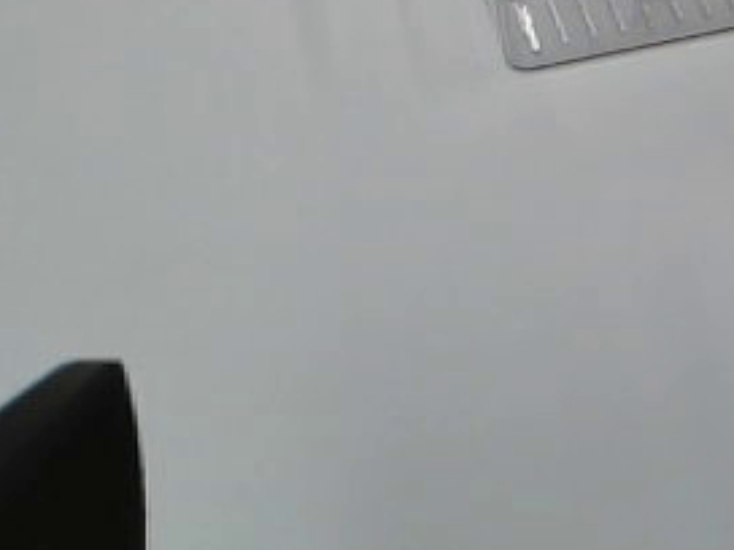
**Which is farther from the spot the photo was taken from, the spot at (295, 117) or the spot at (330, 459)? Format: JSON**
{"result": "spot at (295, 117)"}

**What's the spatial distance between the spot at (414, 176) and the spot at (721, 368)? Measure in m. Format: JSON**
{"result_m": 0.120}

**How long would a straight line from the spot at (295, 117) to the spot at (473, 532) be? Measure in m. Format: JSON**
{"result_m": 0.162}

